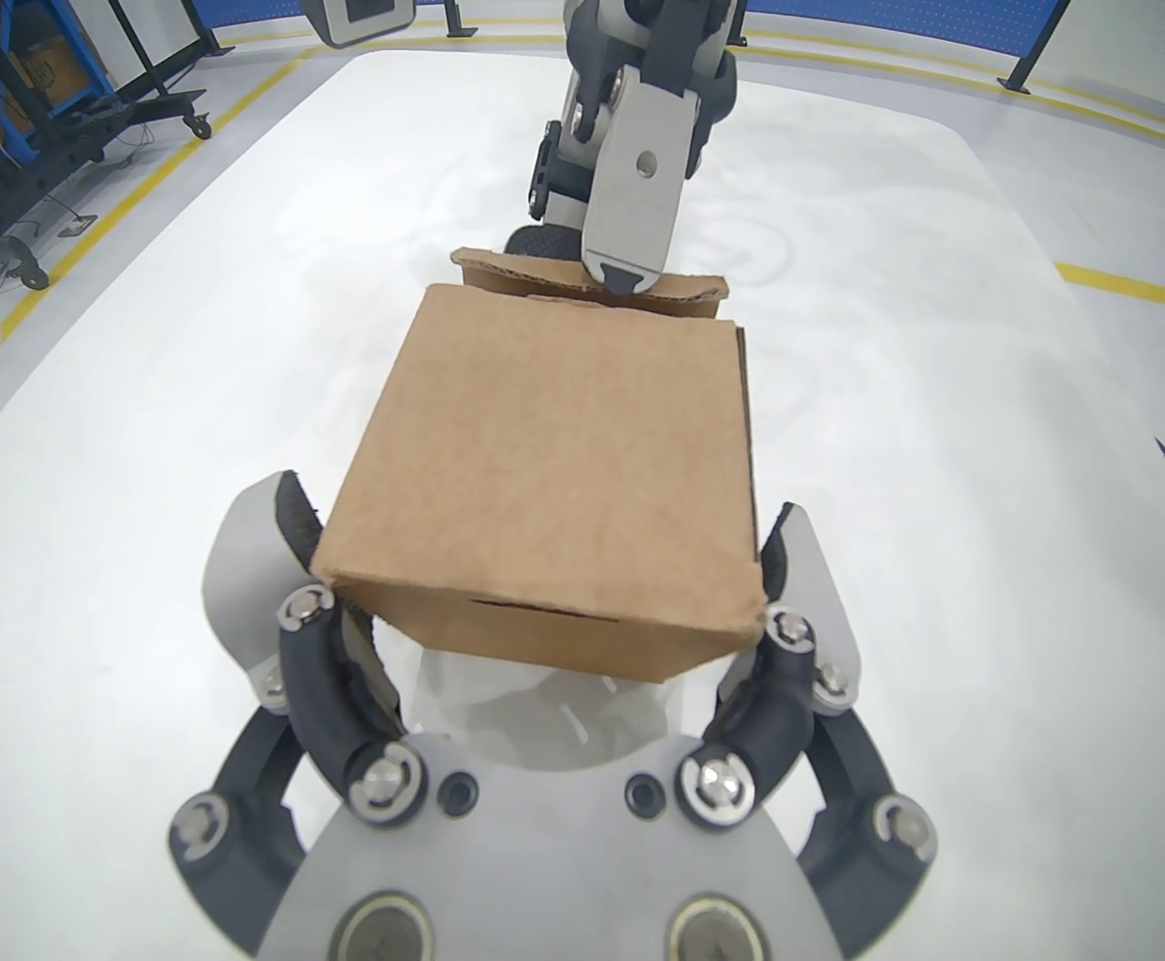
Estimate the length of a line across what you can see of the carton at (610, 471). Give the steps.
Physical span ≈ 8.2 cm
Edge pixels: (361, 443), (752, 487)
Apparent span = √((752 − 361)² + (487 − 443)²) = 393 px
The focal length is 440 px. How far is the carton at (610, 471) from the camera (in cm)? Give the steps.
Distance from the camera = focal length × physical span ÷ apparent span = 440 × 8.2 ÷ 393 = 9.2 cm
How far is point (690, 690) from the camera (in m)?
0.141
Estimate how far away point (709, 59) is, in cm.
11.2
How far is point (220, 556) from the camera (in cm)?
8.7
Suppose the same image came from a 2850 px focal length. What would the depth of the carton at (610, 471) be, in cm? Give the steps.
Distance from the camera = focal length × physical span ÷ apparent span = 2850 × 8.2 ÷ 393 = 59.5 cm
